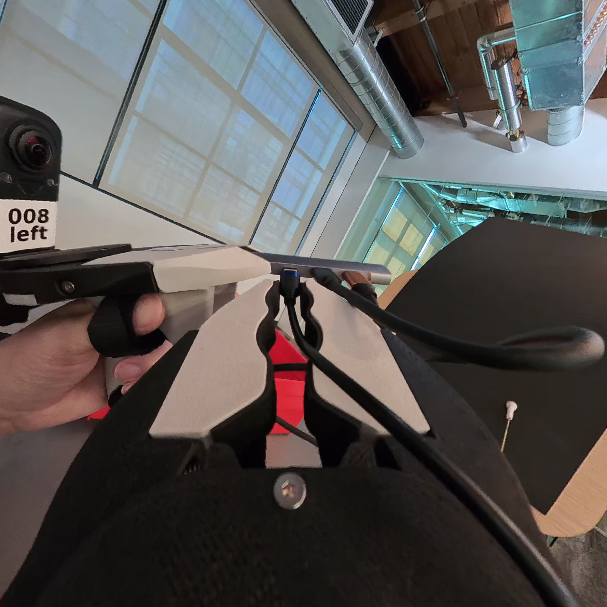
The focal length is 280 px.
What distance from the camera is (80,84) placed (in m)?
1.951

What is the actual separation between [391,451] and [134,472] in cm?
5.4

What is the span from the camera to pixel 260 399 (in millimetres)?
72

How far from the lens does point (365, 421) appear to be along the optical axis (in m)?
0.067

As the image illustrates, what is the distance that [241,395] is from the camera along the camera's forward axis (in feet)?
0.237

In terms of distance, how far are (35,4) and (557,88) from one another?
348.0 centimetres

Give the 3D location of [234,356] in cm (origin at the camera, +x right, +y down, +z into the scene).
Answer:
(-2.1, 1.6, 8.4)

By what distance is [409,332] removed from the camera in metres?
0.083

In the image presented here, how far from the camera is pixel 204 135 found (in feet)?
8.431

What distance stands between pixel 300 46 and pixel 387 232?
9.460 feet

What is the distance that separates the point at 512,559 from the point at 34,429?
225mm

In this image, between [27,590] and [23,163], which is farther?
[23,163]

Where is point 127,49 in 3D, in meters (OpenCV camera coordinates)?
(-1.350, -1.951, 2.027)

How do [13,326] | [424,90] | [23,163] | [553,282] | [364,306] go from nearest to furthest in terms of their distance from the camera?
[364,306] → [23,163] → [13,326] → [553,282] → [424,90]

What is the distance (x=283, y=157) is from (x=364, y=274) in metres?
3.420

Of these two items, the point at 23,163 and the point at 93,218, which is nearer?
the point at 23,163

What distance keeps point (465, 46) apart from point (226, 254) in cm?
378.5

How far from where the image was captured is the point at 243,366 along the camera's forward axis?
8.1 centimetres

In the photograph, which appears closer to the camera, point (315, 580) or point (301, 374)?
point (315, 580)

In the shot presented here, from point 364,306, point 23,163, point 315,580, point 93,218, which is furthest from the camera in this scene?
point 93,218

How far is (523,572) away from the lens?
0.149ft

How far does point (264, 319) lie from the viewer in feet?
0.330

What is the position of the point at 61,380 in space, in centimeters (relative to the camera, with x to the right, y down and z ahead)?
(-13.1, 4.1, 14.5)
